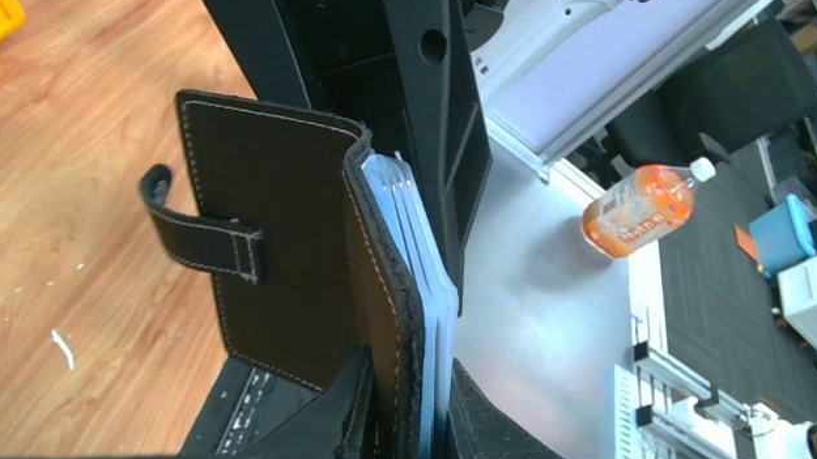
Should the camera swing right or left to carry the orange bottle at (646, 205) away from the centre of the view? Return JSON. -> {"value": "left"}
Splitting the image down the middle, would the left piece hold more or less of the orange bottle at (646, 205) than the right piece? Return JSON. -> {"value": "less"}
